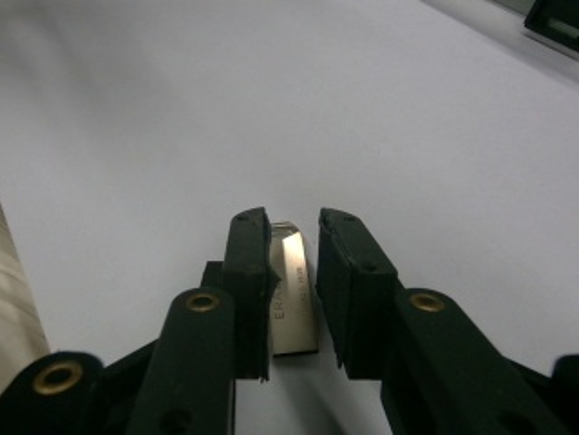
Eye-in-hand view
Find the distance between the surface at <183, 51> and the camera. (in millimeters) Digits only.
174
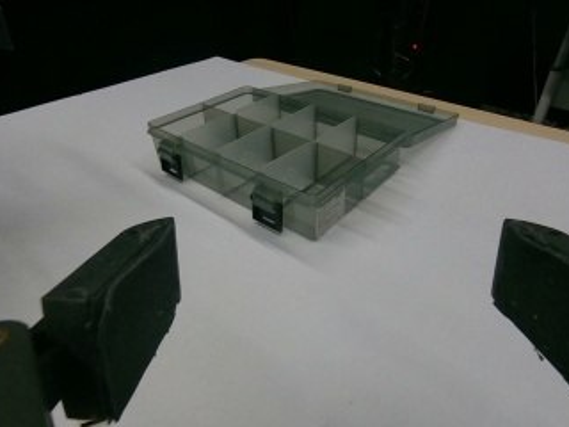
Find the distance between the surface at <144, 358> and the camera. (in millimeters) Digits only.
74
